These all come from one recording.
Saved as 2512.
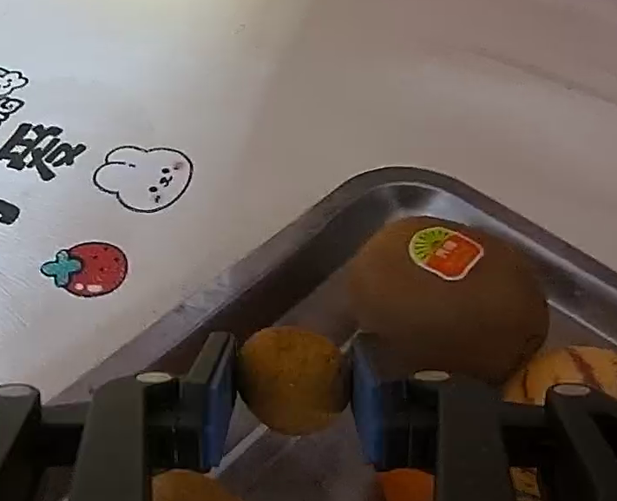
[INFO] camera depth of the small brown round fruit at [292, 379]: 14.3 cm
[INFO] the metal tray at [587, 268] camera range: 23.2 cm
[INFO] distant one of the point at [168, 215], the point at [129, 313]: The point at [168, 215]
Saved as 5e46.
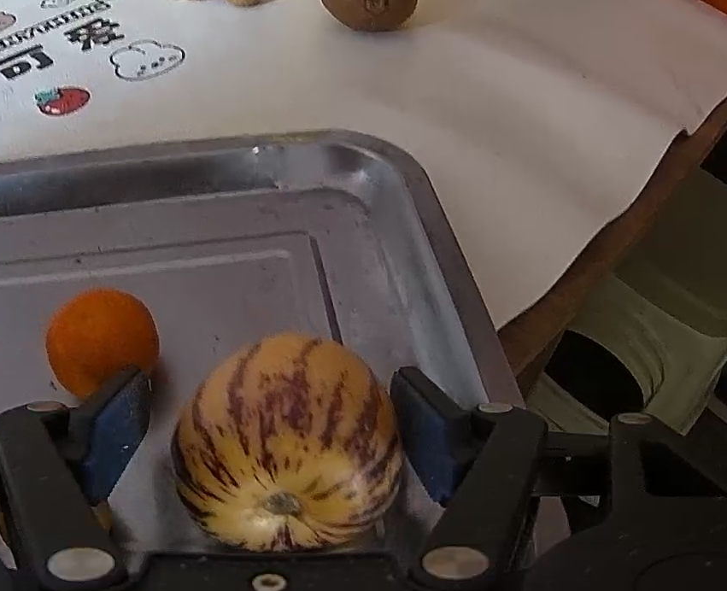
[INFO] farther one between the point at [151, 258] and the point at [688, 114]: The point at [688, 114]
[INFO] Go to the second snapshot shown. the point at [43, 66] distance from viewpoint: 30.9 cm
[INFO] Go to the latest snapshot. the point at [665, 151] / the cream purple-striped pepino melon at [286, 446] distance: 25.4 cm
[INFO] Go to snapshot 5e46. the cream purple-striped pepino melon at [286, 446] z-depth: 11.4 cm
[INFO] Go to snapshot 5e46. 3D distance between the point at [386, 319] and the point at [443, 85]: 15.9 cm
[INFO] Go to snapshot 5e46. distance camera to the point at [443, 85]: 31.6 cm
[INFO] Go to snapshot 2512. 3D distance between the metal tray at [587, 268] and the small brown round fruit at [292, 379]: 14.3 cm
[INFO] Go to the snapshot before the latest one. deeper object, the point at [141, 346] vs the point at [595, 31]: The point at [595, 31]
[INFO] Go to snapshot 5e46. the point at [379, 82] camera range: 31.3 cm
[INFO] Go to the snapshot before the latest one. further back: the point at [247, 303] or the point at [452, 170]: The point at [452, 170]
